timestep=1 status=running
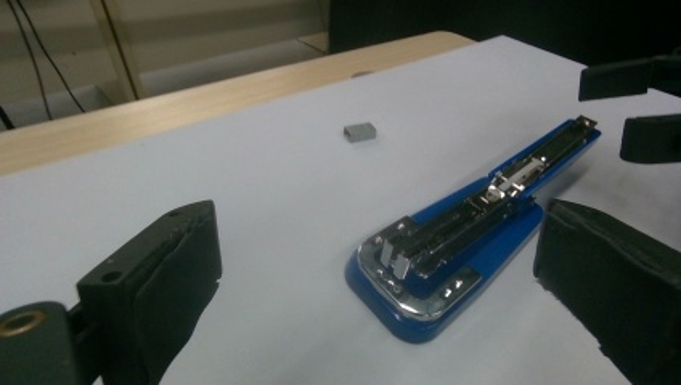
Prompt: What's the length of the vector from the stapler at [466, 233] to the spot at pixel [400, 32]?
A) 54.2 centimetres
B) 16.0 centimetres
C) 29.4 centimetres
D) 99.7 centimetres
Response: D

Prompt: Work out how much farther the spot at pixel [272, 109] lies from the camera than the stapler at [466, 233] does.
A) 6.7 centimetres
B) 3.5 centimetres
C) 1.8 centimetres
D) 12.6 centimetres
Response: D

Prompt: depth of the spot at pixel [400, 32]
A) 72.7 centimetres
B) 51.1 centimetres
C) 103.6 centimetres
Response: C

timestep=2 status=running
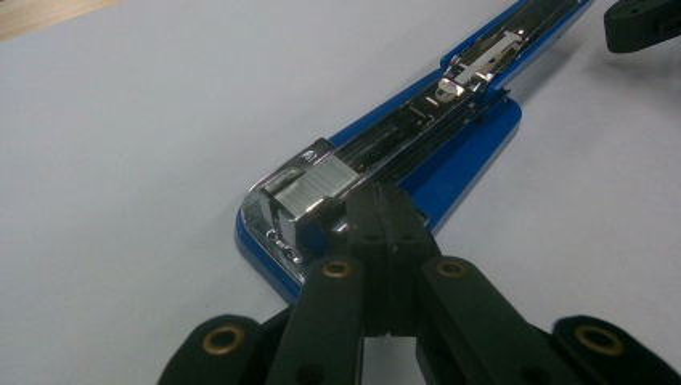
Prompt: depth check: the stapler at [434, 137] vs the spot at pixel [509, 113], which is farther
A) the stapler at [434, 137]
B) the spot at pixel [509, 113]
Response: B

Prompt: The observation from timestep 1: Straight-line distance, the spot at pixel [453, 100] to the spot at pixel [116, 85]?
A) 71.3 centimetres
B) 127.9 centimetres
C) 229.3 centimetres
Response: B

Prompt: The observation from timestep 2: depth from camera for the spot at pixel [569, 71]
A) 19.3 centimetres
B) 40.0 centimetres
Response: A

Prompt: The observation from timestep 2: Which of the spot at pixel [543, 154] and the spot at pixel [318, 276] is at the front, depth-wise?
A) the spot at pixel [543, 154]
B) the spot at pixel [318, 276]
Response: B

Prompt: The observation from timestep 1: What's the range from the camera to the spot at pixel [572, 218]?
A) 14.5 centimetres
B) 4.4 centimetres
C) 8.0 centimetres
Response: C

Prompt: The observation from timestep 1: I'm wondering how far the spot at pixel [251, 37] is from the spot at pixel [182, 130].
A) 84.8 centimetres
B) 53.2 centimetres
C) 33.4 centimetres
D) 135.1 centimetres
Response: D

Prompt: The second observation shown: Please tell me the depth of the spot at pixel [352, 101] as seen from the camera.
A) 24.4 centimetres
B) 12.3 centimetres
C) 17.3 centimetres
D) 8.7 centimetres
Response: C

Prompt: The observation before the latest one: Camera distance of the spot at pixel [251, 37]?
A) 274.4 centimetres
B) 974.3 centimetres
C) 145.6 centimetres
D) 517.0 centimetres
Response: C

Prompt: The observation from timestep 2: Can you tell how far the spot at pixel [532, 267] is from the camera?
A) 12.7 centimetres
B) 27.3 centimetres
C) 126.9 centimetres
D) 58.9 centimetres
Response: A

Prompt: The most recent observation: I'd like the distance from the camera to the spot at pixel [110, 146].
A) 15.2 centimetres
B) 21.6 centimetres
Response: A

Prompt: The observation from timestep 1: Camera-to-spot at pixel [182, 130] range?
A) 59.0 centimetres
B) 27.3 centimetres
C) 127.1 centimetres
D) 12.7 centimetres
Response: B

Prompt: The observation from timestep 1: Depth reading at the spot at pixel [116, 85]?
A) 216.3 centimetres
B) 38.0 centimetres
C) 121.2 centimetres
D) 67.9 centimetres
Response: C

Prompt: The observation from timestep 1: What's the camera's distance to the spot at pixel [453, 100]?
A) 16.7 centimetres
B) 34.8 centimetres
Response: B

